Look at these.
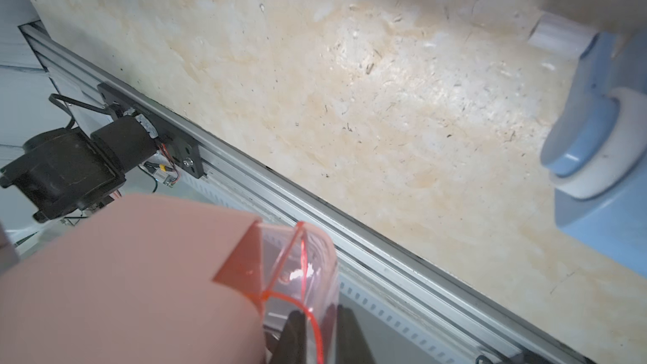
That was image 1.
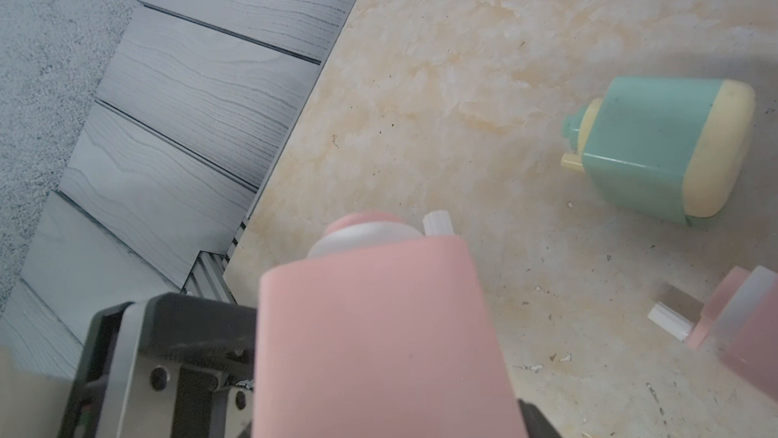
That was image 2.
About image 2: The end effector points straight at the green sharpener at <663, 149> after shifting 13 centimetres right and 3 centimetres up.
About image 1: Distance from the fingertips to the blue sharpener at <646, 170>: 10 centimetres.
